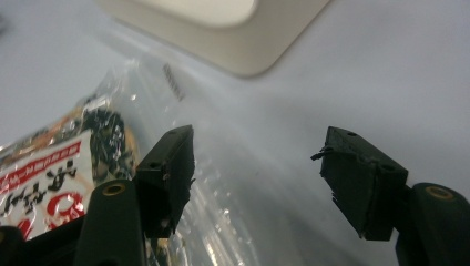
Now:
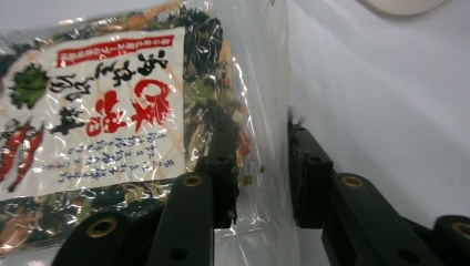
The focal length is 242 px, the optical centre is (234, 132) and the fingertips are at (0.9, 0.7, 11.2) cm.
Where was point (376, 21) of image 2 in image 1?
[236, 83]
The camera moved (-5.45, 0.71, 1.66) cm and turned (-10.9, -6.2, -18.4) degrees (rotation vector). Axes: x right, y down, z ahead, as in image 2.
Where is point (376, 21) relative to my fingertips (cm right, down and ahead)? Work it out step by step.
Same point in image 1: (236, 83)
Lens distortion: small
Corrected for the turn = (236, 83) rotated by (10.9, 6.2, 18.4) degrees = (287, 40)
Disparity in x = 287 - 376 = -89 px
Pixels from centre = 287 - 234 = 53 px
Depth = (focal length * move right - pixels from centre * move ahead) / disparity = (242 * (-5.45) - 53 * 1.66) / (-89) = (-1318.9 - 87.98) / (-89) = -1406.88 / (-89) = 15.8 cm
Right of the camera = (x - centre x) * depth / focal length = (376 - 234) * 15.8 / 242 = 9.3 cm
Down from the camera = (y - centre y) * depth / focal length = (21 - 132) * 15.8 / 242 = -7.2 cm
Offset = (right, down, depth) - fingertips = (9.3, -7.2, 15.8) - (0.9, 0.7, 11.2) = (8.4, -7.9, 4.6) cm
Between the fingers? no
